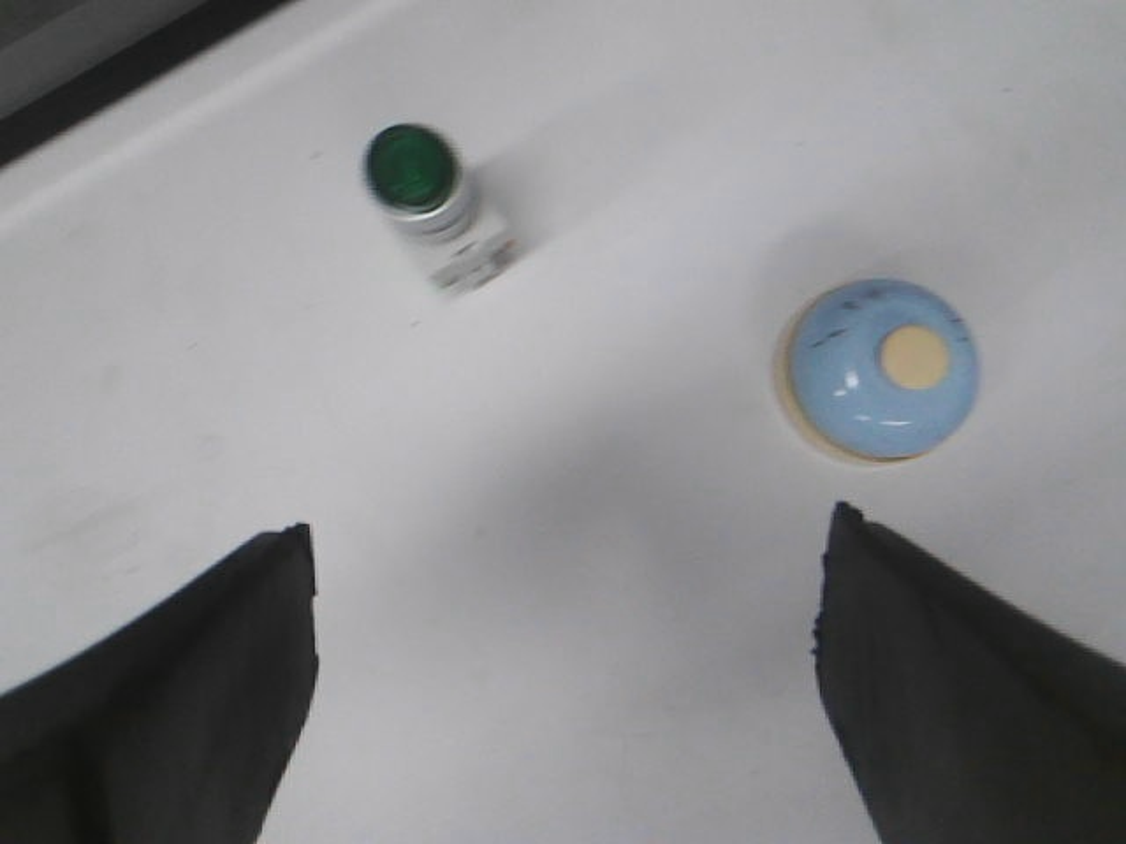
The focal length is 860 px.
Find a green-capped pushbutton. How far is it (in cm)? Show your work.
Pixel: (412, 166)
Edges: (366, 159), (456, 177)
Size in the image = √((456 − 366)² + (177 − 159)²) = 92 px
True size ≈ 2.5 cm
Depth = focal length × true size ÷ size in the image = 860 × 2.5 ÷ 92 = 23.4 cm
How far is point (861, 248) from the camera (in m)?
0.302
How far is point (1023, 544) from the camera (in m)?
0.289
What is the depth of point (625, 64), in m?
0.310
